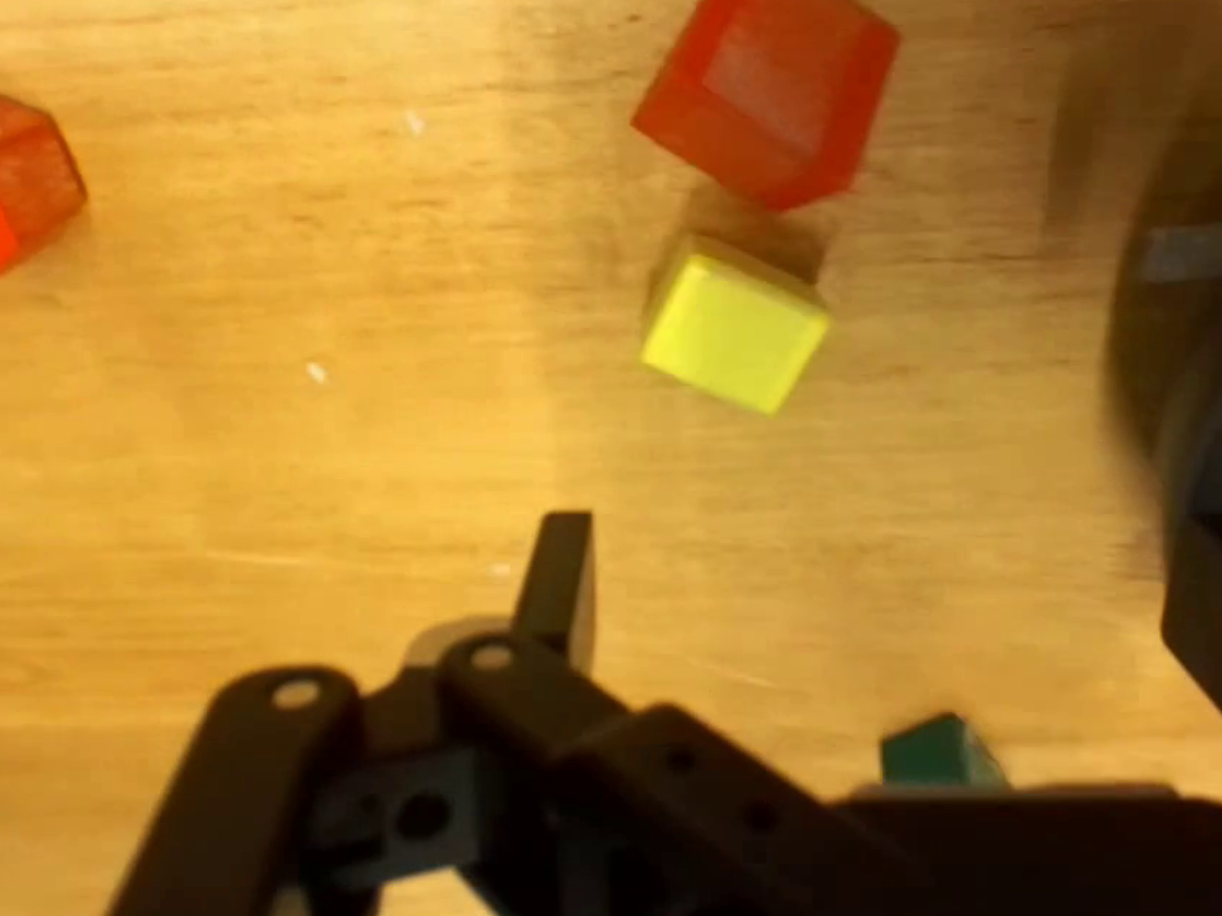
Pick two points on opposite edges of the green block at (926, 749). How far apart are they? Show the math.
Real size ≈ 3.3 cm
Endpoints: (880, 749), (988, 749)
Size in the image = 988 − 880 = 108 px
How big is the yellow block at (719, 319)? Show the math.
Real size ≈ 3.6 cm
Endpoints: (655, 290), (807, 361)
Size in the image = √((807 − 655)² + (361 − 290)²) = 168 px
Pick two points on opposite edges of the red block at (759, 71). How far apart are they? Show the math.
Real size ≈ 4.0 cm
Endpoints: (684, 29), (868, 133)
Size in the image = √((868 − 684)² + (133 − 29)²) = 211 px
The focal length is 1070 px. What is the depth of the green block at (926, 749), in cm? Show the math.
Distance = focal length × real size ÷ size in the image = 1070 × 3.3 ÷ 108 = 32.7 cm
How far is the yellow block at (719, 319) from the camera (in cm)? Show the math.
Distance = focal length × real size ÷ size in the image = 1070 × 3.6 ÷ 168 = 22.9 cm
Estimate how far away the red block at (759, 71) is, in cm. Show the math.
Distance = focal length × real size ÷ size in the image = 1070 × 4.0 ÷ 211 = 20.3 cm
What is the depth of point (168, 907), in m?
0.080
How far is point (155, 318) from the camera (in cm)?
27.0
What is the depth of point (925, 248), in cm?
24.9
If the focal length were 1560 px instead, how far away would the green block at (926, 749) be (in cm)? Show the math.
Distance = focal length × real size ÷ size in the image = 1560 × 3.3 ÷ 108 = 47.7 cm
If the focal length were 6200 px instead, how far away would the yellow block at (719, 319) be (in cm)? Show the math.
Distance = focal length × real size ÷ size in the image = 6200 × 3.6 ÷ 168 = 132.9 cm
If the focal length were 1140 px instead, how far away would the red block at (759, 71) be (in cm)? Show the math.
Distance = focal length × real size ÷ size in the image = 1140 × 4.0 ÷ 211 = 21.6 cm
